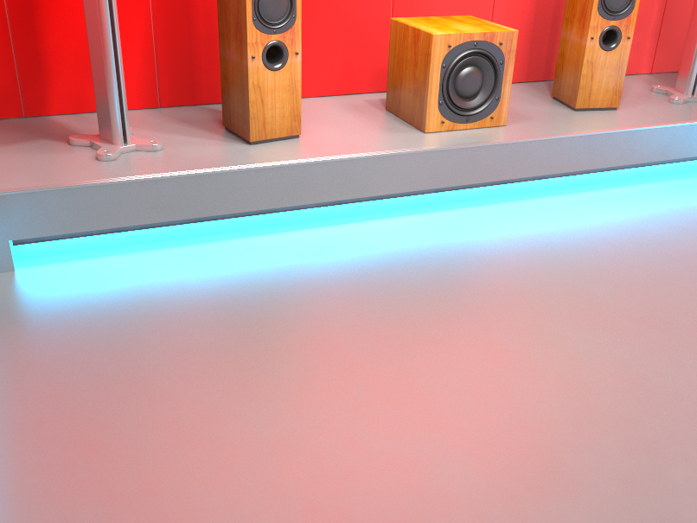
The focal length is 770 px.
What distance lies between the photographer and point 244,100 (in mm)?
2649

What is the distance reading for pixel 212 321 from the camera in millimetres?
2094

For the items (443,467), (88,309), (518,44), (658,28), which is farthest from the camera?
(658,28)

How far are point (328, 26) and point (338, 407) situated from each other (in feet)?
6.40

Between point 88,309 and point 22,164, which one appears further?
point 22,164

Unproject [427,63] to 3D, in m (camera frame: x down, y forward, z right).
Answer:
(-0.71, 2.79, 0.29)

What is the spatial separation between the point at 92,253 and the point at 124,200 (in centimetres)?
22

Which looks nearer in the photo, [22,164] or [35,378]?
[35,378]

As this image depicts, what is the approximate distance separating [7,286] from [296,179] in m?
0.94

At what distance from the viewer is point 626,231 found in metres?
2.75

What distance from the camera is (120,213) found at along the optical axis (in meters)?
2.37

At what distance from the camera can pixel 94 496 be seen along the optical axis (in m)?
1.48

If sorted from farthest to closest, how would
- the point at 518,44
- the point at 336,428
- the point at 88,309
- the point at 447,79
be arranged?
the point at 518,44
the point at 447,79
the point at 88,309
the point at 336,428

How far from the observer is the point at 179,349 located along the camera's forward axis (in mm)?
1960

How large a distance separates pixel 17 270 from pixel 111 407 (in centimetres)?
81

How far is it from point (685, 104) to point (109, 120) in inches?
96.7

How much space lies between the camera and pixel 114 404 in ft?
5.73

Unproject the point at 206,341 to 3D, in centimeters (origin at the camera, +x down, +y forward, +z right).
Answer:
(21, 200, -37)

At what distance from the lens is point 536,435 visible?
1692 mm

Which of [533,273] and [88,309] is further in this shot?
[533,273]

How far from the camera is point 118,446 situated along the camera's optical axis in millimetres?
1615

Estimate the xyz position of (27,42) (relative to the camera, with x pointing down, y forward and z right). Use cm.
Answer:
(-79, 280, -116)

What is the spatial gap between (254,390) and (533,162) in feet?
5.22
